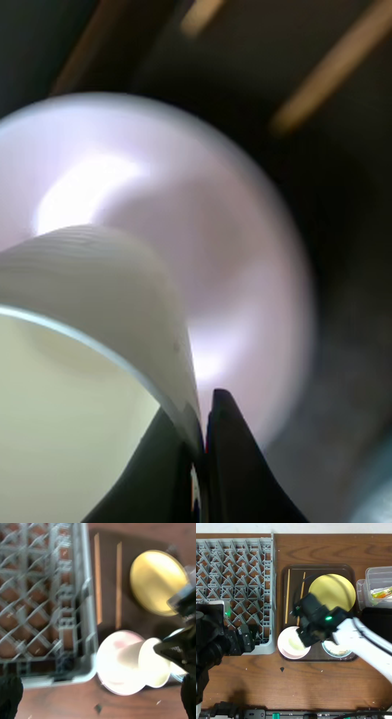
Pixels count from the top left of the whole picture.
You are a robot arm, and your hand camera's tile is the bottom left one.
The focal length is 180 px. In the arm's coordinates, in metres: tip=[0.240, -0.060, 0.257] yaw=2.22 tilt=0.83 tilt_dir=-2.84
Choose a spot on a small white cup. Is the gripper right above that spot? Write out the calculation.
Small white cup: pixel (151, 665)
Where the gripper would land: (56, 679)
Error right in the image ≈ 0.143 m
Error up in the image ≈ 0.022 m
Image right, in the arm's axes = (cos(yaw), sin(yaw)) = (cos(2.22), sin(2.22)) = (-0.605, 0.797)
Image up, in the arm's axes = (-sin(yaw), cos(yaw)) = (-0.797, -0.605)
Move = error right × image right + error up × image up = 0.143 × (-0.605, 0.797) + 0.022 × (-0.797, -0.605) = (-0.104, 0.101) m
Target = tip + move = (0.240, -0.060) + (-0.104, 0.101) = (0.136, 0.041) m
Distance to move = √((-0.104)² + 0.101²) = 0.145 m
Lined up (within 0.02 m)? 0.145 ≥ 0.02, so no
